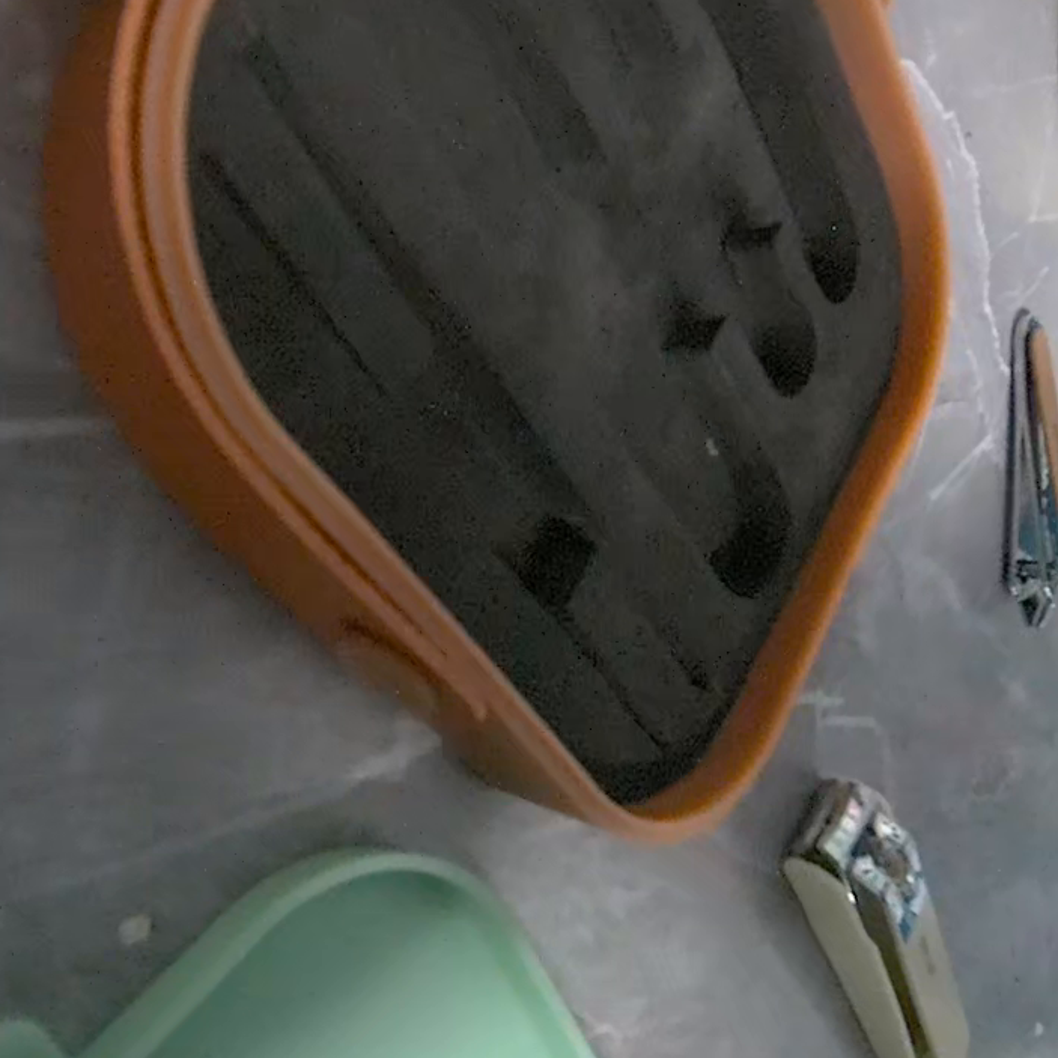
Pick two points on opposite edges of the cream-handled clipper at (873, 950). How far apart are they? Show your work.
Physical size ≈ 1.9 cm
Opposite edges: (835, 970), (936, 919)
Size in the image = sqrt((936 - 835)^2 + (970 - 919)^2) = 113 px
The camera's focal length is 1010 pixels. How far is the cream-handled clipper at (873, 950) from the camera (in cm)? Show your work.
Depth = focal length * physical size / size in the image = 1010 * 1.9 / 113 = 17.0 cm
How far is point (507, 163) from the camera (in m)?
0.099
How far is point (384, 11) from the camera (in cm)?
8.8
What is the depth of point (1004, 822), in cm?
23.0
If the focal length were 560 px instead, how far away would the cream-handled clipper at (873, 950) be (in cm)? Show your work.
Depth = focal length * physical size / size in the image = 560 * 1.9 / 113 = 9.4 cm
